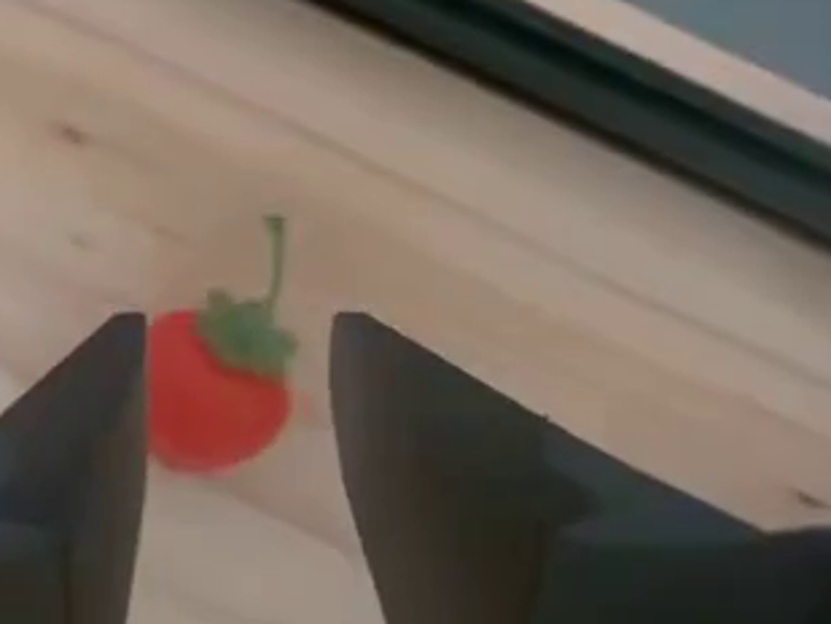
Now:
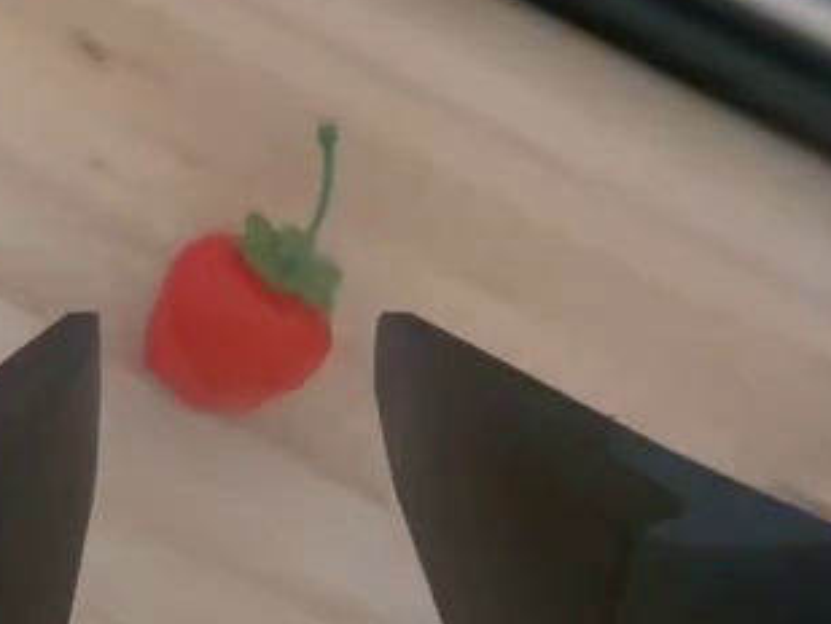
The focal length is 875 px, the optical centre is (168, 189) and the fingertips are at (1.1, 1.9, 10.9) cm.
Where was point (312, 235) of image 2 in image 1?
[270, 309]
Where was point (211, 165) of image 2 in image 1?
[183, 240]
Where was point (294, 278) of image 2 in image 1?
[249, 353]
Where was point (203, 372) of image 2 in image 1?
[175, 437]
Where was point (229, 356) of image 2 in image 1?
[198, 422]
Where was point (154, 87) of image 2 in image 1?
[129, 169]
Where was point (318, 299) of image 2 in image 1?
[272, 372]
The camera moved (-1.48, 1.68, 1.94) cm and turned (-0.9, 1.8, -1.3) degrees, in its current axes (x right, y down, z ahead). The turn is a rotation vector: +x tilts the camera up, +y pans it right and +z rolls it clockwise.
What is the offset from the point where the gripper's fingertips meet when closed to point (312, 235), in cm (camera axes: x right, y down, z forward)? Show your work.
Same point in image 1: (270, 309)
Lens distortion: small
Corrected for the turn = (270, 309) rotated by (0.9, -1.8, 1.3) degrees = (239, 297)
Parallax in x = 239 - 312 = -73 px
Pixels from centre = 239 - 168 = 71 px
Depth = (focal length · move right - pixels from centre · move ahead) / parallax = (875 · (-1.48) - 71 · 1.94) / (-73) = (-1295 - 137.74) / (-73) = -1432.74 / (-73) = 19.6 cm
Right of the camera = (x - centre x) · depth / focal length = (312 - 168) · 19.6 / 875 = 3.2 cm
Down from the camera = (y - centre y) · depth / focal length = (235 - 189) · 19.6 / 875 = 1.0 cm
From the fingertips = (right, down, depth) - fingertips = (3.2, 1.0, 19.6) - (1.1, 1.9, 10.9) = (2.1, -0.9, 8.7) cm
Between the fingers? no
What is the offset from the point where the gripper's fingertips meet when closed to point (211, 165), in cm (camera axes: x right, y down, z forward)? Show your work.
Same point in image 1: (183, 240)
Lens distortion: small
Corrected for the turn = (183, 240) rotated by (0.9, -1.8, 1.3) degrees = (155, 226)
Parallax in y = 226 - 165 = 61 px
Pixels from centre = 226 - 189 = 37 px
Depth = (focal length · move down - pixels from centre · move ahead) / parallax = (875 · 1.68 - 37 · 1.94) / 61 = (1470 - 71.78) / 61 = 1398.22 / 61 = 22.9 cm
Right of the camera = (x - centre x) · depth / focal length = (211 - 168) · 22.9 / 875 = 1.1 cm
Down from the camera = (y - centre y) · depth / focal length = (165 - 189) · 22.9 / 875 = -0.6 cm
From the fingertips = (right, down, depth) - fingertips = (1.1, -0.6, 22.9) - (1.1, 1.9, 10.9) = (0.0, -2.5, 12.0) cm
Between the fingers? no
